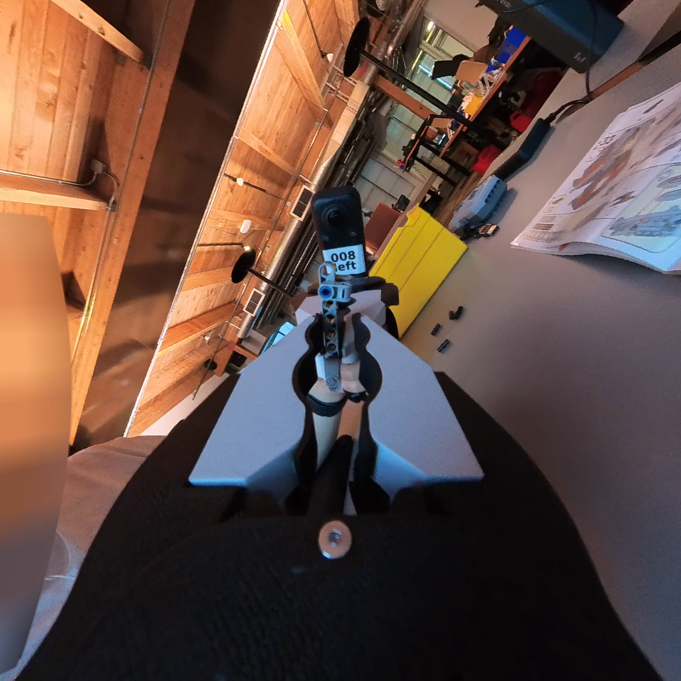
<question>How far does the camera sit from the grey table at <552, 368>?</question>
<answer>162 millimeters</answer>
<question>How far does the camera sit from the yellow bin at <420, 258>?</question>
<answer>447 millimeters</answer>
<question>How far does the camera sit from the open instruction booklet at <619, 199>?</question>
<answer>156 millimeters</answer>
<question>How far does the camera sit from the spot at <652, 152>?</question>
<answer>156 millimeters</answer>
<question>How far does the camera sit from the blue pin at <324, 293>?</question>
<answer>139 millimeters</answer>
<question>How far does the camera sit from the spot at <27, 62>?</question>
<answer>1919 millimeters</answer>
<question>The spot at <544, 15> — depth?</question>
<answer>368 millimeters</answer>
